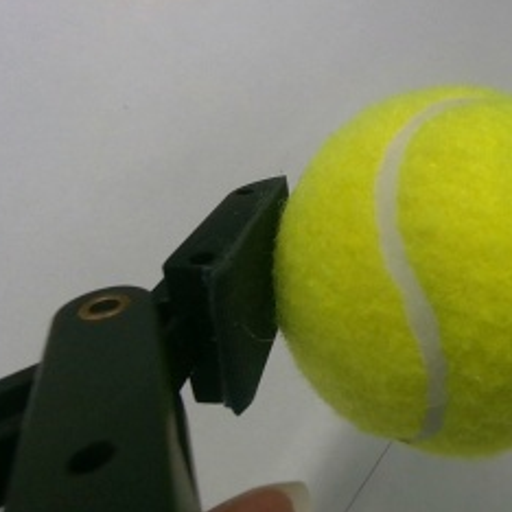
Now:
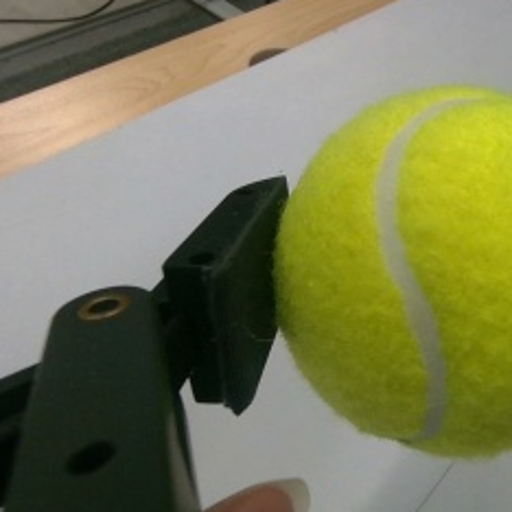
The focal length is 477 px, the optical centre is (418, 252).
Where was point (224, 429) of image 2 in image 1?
hidden
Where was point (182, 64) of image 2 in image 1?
out of view
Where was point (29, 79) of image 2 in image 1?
out of view
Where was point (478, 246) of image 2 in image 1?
moved
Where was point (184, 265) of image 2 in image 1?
on the gripper
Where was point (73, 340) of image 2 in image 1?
on the gripper
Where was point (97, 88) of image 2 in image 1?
out of view
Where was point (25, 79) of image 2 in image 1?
out of view
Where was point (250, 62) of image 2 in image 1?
out of view
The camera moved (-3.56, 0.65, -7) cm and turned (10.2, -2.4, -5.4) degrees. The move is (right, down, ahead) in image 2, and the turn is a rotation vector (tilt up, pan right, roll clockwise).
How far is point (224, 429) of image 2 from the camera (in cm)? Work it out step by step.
Match in image 1: hidden, so can't triangulate
Depth ≈ 21.1 cm
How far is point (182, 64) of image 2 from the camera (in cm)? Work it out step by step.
Match in image 1: out of view, so can't triangulate
Depth ≈ 40.6 cm
